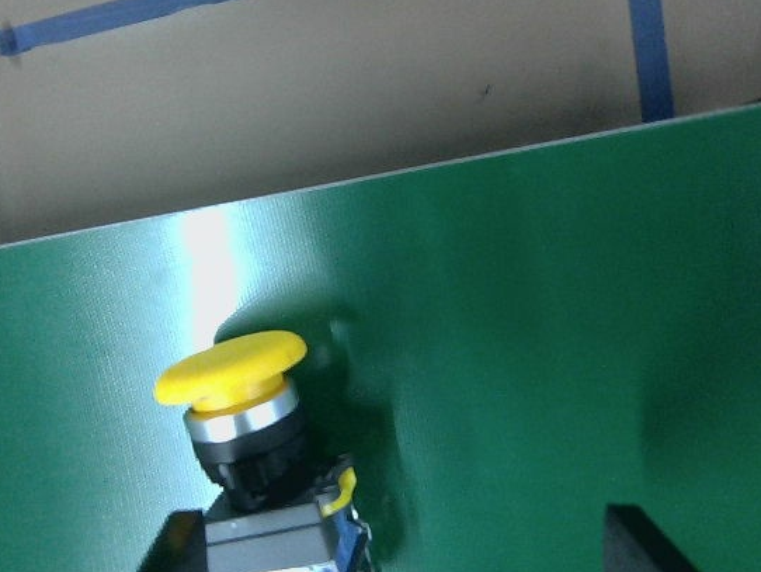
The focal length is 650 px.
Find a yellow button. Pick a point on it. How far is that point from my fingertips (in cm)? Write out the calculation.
Where the fingertips would meet: pixel (400, 522), depth ~ 16.0 cm
Yellow button: pixel (232, 377), depth ~ 16.0 cm
Ahead = object depth - fingertip depth = 16.0 - 16.0 = 0.0 cm
Right of the fingertips ~ -4.1 cm
Down from the fingertips ~ -3.5 cm
Distance = sqrt(ahead**2 + right**2 + down**2) = sqrt(0.0**2 + (-4.1)**2 + (-3.5)**2) = 5.4 cm
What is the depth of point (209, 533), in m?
0.159
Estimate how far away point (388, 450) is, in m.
0.181
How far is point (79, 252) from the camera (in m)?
0.190
